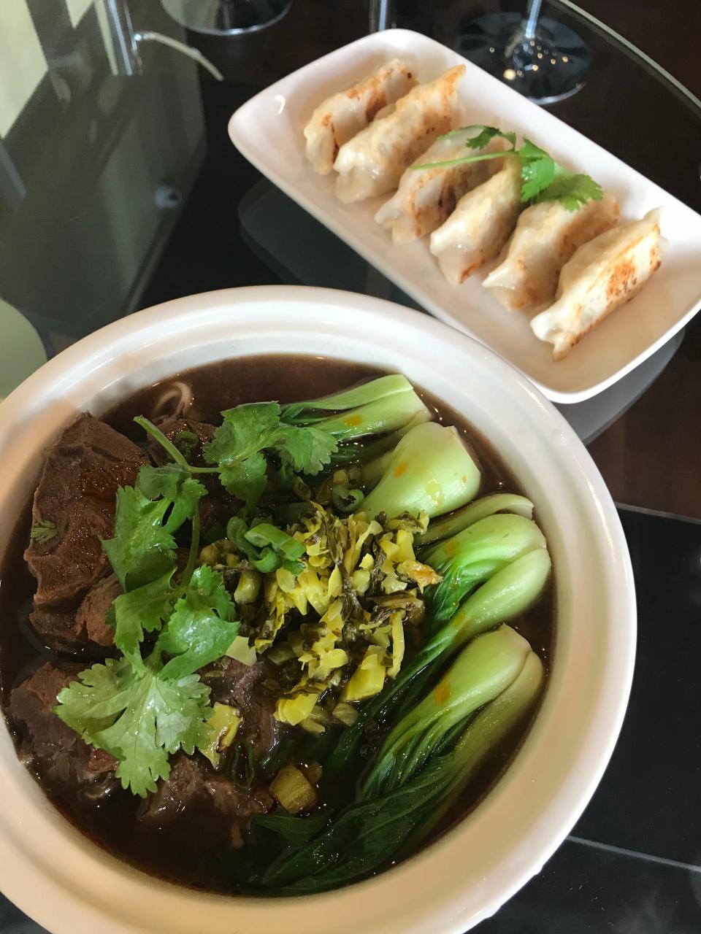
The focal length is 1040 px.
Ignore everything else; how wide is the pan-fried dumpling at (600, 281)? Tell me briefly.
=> The pan-fried dumpling at (600, 281) measures 3.2 cm across.
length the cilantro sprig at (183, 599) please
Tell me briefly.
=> The estimate for the length of the cilantro sprig at (183, 599) is 12.9 cm.
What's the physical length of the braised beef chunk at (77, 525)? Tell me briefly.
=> The actual length of the braised beef chunk at (77, 525) is close to 8.4 cm.
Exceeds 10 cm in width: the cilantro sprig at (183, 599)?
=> nope
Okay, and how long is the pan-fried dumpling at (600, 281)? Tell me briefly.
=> The physical length of the pan-fried dumpling at (600, 281) comes to roughly 8.2 cm.
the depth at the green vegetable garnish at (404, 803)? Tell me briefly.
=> The camera is separated from the green vegetable garnish at (404, 803) by 35.5 cm.
